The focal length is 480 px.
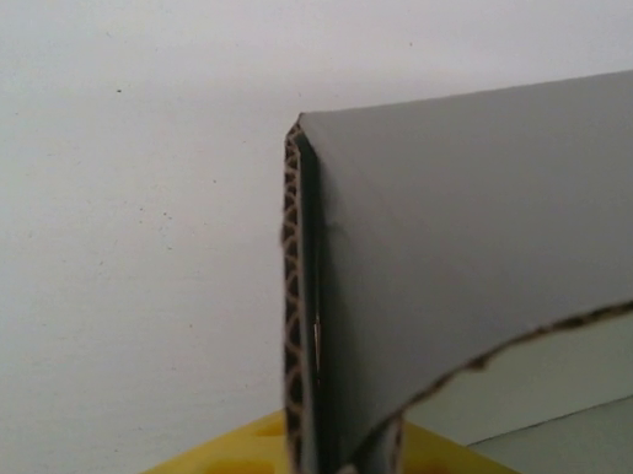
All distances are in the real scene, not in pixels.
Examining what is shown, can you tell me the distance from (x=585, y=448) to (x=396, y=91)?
0.634 feet

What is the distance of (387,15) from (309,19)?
0.052 m

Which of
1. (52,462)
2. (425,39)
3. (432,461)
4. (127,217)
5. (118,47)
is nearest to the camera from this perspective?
(432,461)

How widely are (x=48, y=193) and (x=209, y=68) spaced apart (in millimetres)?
102

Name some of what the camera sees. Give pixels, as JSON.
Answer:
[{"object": "paper box", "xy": [509, 256]}]

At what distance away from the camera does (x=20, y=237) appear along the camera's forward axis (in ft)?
0.612

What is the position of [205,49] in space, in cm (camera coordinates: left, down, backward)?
(5.8, -9.7, -25.3)

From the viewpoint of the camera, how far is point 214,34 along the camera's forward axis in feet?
0.850

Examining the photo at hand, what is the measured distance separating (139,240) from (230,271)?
0.130 feet

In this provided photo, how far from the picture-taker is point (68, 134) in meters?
0.212

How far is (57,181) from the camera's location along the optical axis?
0.659ft

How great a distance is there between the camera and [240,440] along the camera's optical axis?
0.247 ft

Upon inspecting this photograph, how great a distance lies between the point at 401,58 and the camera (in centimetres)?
28.4

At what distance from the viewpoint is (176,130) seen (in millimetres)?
226

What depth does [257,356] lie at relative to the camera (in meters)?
0.186

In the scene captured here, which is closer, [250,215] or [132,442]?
[132,442]

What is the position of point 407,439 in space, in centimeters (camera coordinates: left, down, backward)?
(-1.4, 3.2, -7.5)

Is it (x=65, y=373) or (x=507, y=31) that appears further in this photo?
(x=507, y=31)
